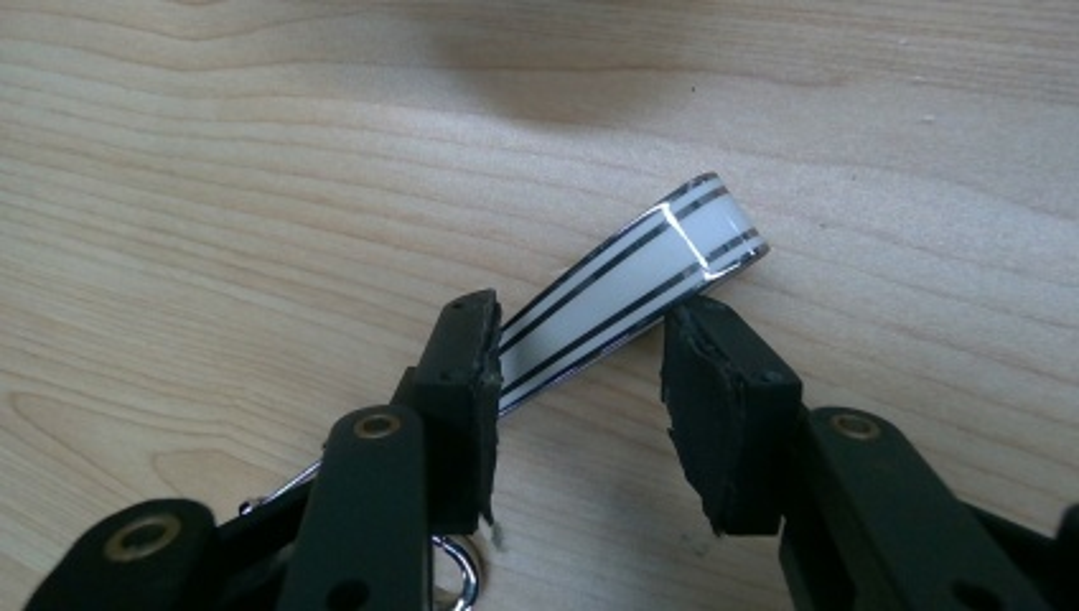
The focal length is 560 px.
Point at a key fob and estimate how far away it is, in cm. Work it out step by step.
Pixel: (624, 271)
Endpoints: (588, 256), (635, 331)
Size in the image = sqrt((635 - 588)**2 + (331 - 256)**2) = 89 px
Actual size ~ 1.9 cm
Depth = focal length * actual size / size in the image = 560 * 1.9 / 89 = 12.0 cm
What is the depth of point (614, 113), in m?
0.12
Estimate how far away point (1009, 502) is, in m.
0.10
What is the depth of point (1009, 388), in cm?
10.0
